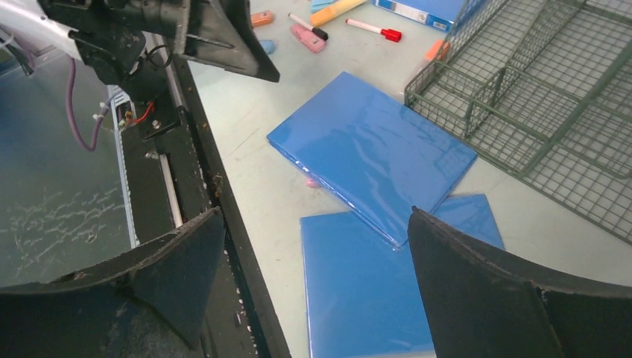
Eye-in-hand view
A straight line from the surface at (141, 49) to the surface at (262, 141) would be 235 millimetres long.
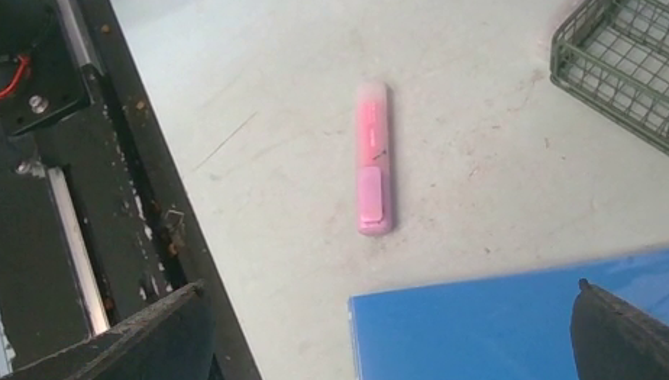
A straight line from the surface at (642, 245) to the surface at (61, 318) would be 394 millimetres long.
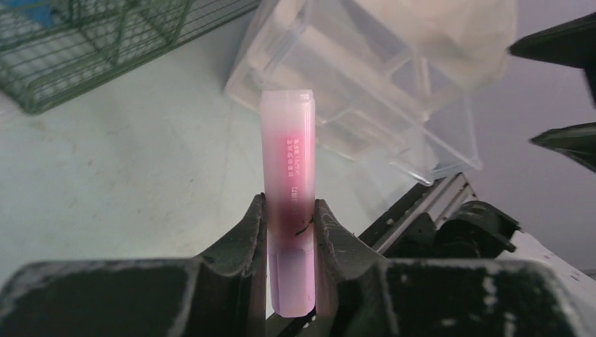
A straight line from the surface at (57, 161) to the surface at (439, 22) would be 373 millimetres long.
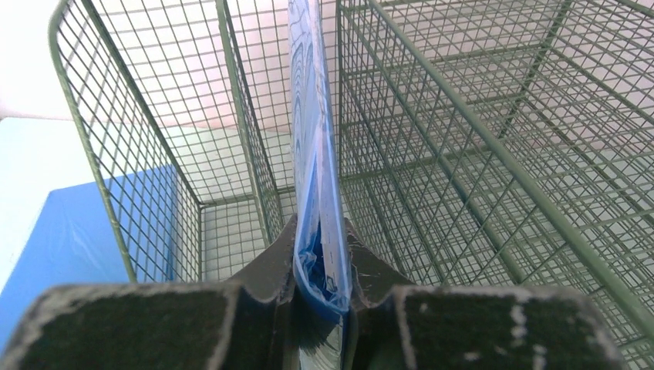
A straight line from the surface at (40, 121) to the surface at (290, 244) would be 632 millimetres long.
